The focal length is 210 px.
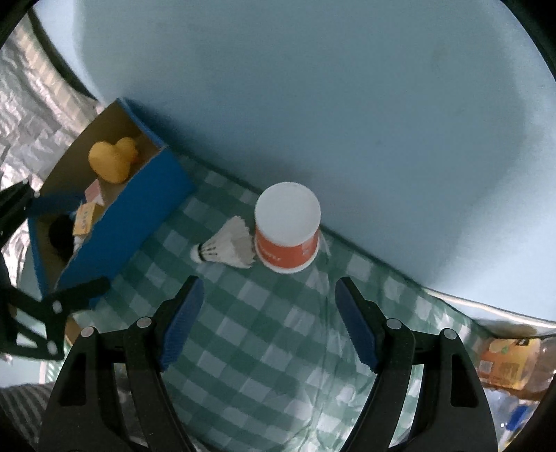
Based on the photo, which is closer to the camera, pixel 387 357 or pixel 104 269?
pixel 387 357

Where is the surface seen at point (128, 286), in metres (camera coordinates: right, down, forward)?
(-0.238, 0.093, 0.275)

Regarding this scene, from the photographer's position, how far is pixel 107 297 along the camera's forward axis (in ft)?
0.848

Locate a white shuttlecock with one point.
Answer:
[226,247]

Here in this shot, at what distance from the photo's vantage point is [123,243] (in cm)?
25.9

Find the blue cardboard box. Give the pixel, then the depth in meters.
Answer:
(129, 223), 0.250 meters

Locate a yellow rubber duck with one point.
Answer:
(111, 160)

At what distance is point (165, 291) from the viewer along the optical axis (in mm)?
287

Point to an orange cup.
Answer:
(287, 235)

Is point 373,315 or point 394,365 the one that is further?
point 373,315

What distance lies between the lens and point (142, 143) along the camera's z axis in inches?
14.14

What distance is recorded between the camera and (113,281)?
27.1cm

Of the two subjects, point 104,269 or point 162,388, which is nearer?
point 162,388

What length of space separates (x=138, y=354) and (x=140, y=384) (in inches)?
0.55

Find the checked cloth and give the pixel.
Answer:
(261, 365)

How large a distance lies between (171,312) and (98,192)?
394 millimetres

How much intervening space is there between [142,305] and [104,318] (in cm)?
8.4

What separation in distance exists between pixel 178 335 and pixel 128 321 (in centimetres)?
28.1

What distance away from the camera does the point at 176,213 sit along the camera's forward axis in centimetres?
33.9

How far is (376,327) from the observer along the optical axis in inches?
2.79

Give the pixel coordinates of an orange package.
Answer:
(507,362)

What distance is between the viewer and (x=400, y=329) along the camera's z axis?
0.224ft

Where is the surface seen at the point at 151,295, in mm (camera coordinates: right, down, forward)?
(-194, 103, 280)
